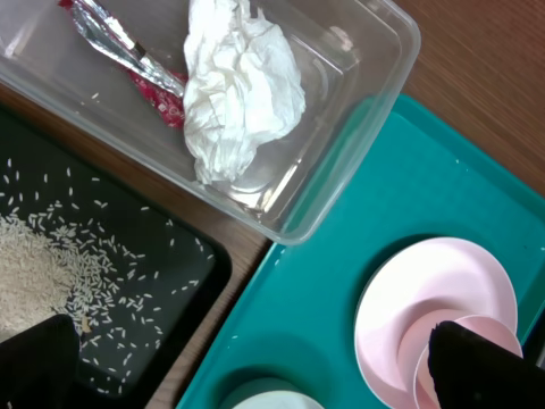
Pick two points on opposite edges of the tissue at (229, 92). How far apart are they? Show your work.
Actual size ≈ 10.0 cm
Opposite edges: (185, 92), (303, 92)
Size in pixels = 303 - 185 = 118 px
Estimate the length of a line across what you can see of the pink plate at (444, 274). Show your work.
Actual size ≈ 18.3 cm
Opposite edges: (359, 365), (497, 261)
Size in pixels = √((497 - 359)² + (365 - 261)²) = 173 px
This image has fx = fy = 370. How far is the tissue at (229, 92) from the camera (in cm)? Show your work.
Distance from the camera = focal length × actual size / size in pixels = 370 × 10.0 / 118 = 31.4 cm
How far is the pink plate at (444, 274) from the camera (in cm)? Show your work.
Distance from the camera = focal length × actual size / size in pixels = 370 × 18.3 / 173 = 39.1 cm
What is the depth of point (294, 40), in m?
0.343
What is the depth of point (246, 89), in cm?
29.6
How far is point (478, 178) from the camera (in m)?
0.395
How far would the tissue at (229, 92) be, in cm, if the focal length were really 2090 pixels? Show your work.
Distance from the camera = focal length × actual size / size in pixels = 2090 × 10.0 / 118 = 177.1 cm
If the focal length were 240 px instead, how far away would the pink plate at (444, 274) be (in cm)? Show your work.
Distance from the camera = focal length × actual size / size in pixels = 240 × 18.3 / 173 = 25.4 cm
